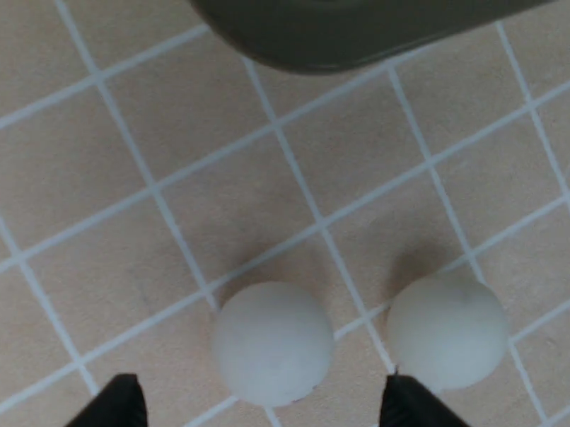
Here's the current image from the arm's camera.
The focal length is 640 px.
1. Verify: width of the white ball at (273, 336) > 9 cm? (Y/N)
N
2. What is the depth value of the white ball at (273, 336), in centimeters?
Its depth is about 18.7 cm.
